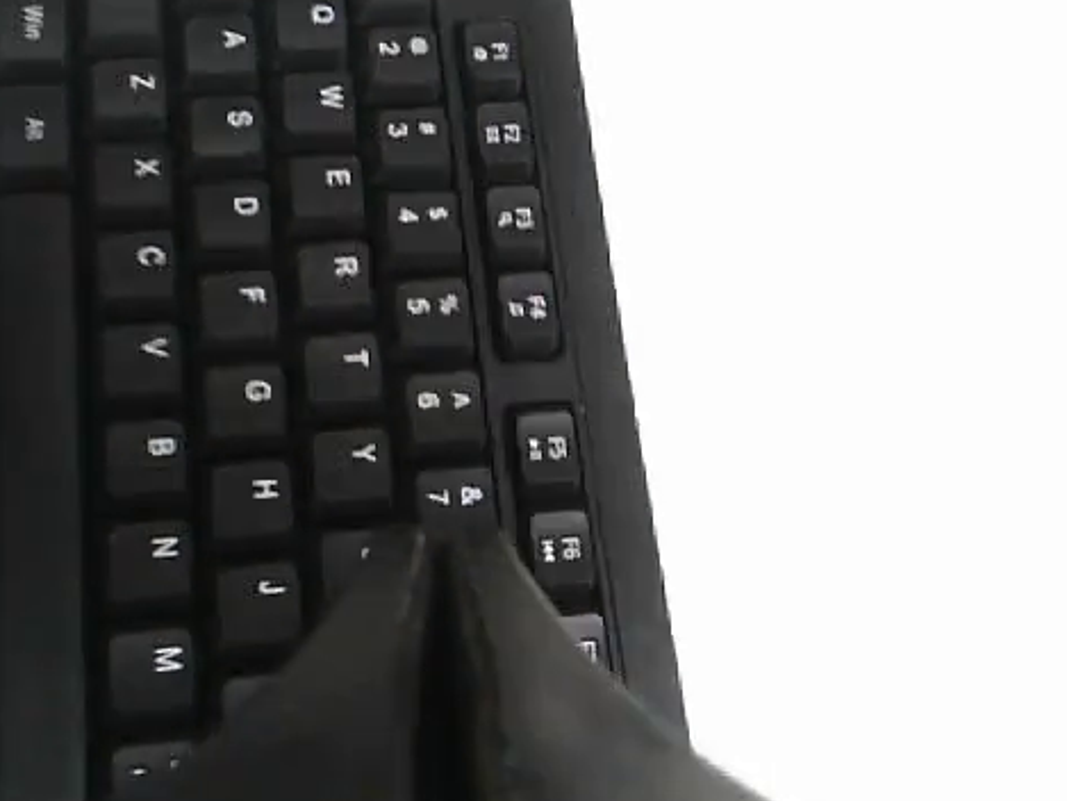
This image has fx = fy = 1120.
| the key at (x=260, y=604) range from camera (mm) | 204 |
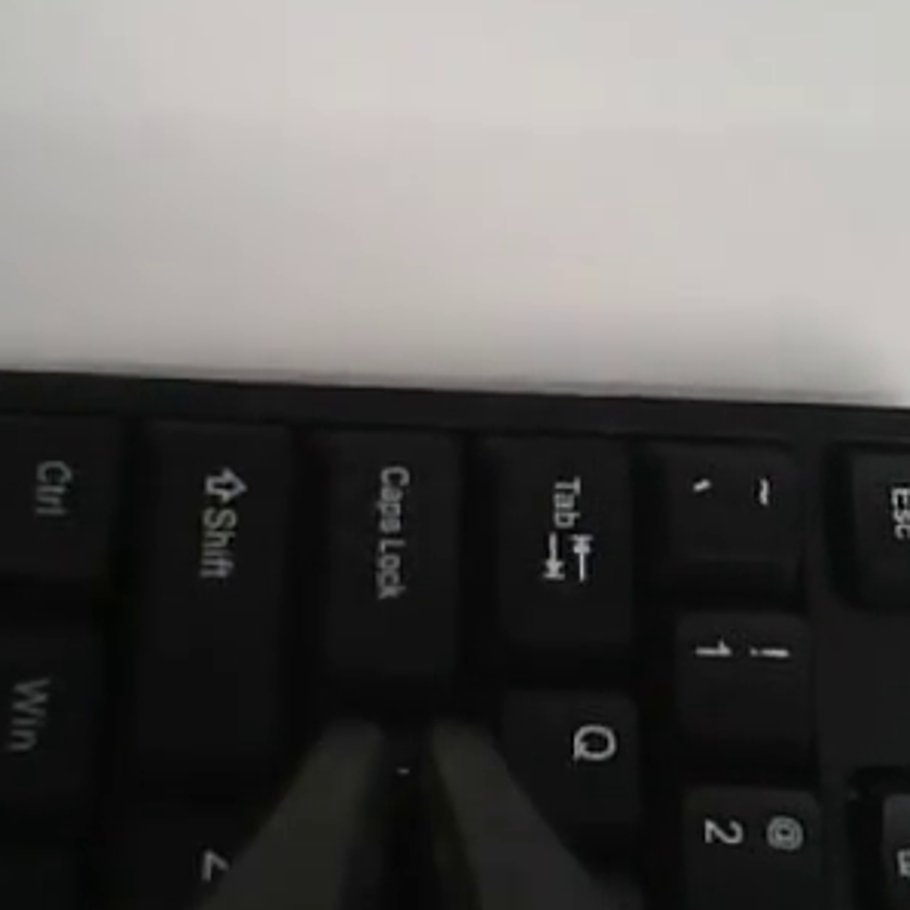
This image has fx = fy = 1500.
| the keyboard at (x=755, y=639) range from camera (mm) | 163 |
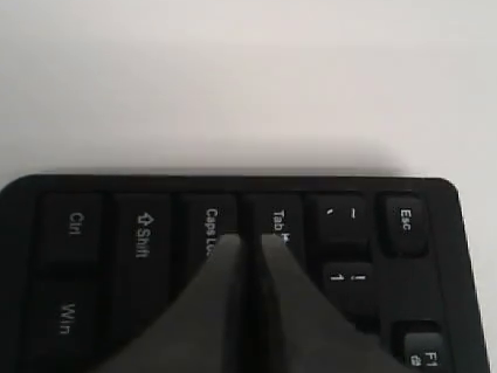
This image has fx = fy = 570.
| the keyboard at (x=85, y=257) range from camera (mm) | 156 |
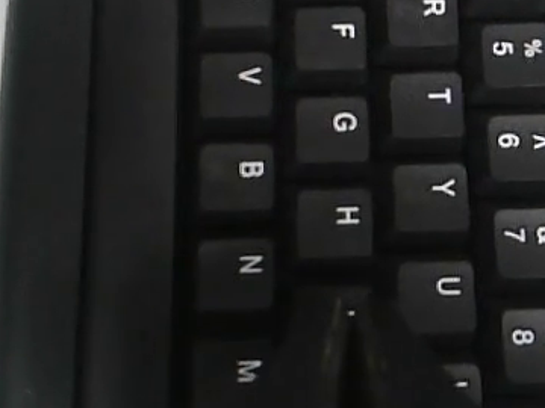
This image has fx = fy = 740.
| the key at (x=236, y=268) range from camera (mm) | 142 |
